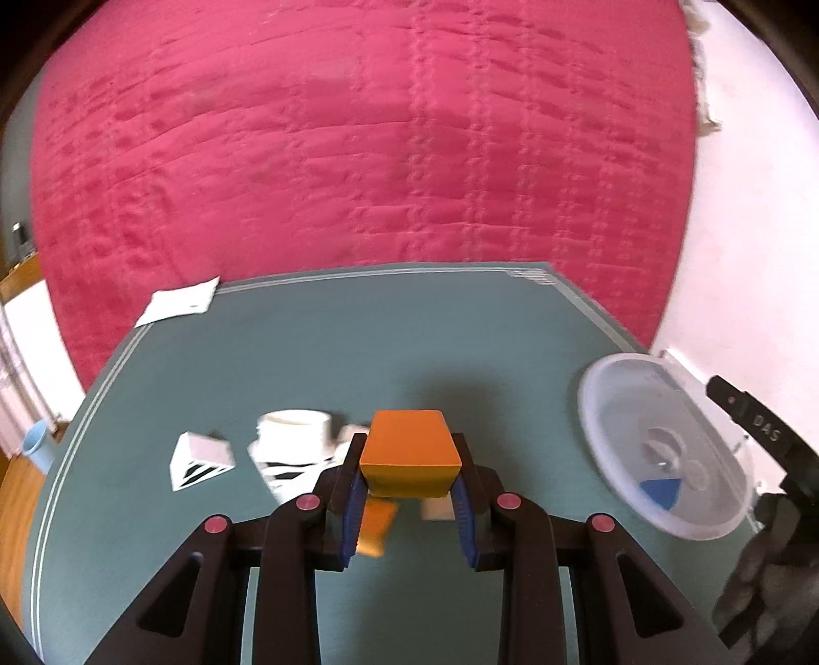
Query: The paper at (x=194, y=298) would fall on which page of a book spread, right or left, if the image is printed mirrored?
Result: right
Query: Is the claim 'the paper at (x=194, y=298) is not on the right side of the photo' correct?
Result: yes
